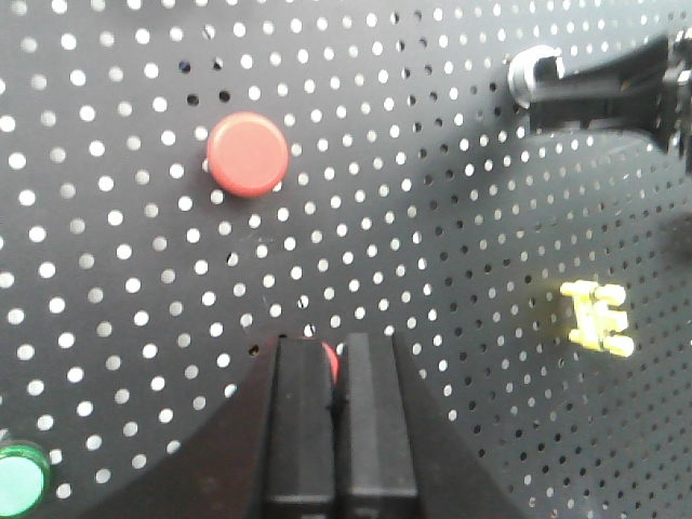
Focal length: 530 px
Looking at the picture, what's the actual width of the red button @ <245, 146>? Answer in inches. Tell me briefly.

1.5 in wide.

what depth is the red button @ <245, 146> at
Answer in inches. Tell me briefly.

Looks like 9.9 in.

